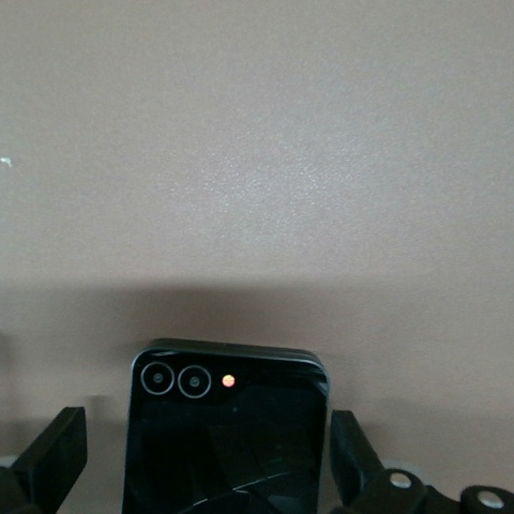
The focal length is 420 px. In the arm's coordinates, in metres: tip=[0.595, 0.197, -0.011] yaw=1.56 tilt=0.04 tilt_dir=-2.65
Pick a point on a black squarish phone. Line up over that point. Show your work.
Black squarish phone: pixel (227, 429)
Where the gripper would land: (209, 418)
Gap right in the picture ≈ 0.007 m
Gap up in the picture ≈ 0.002 m
Picture right, in the arm's axes = (cos(yaw), sin(yaw)) = (cos(1.56), sin(1.56)) = (0.011, 1.000)
Picture up, in the arm's axes = (-sin(yaw), cos(yaw)) = (-1.000, 0.011)
Move = gap right × picture right + gap up × picture up = 0.007 × (0.011, 1.000) + 0.002 × (-1.000, 0.011) = (-0.002, 0.007) m
Target = tip + move = (0.595, 0.197) + (-0.002, 0.007) = (0.593, 0.204) m
Distance to move = √((-0.002)² + 0.007²) = 0.007 m
Lined up already (within 0.02 m)? 0.007 < 0.02, so yes
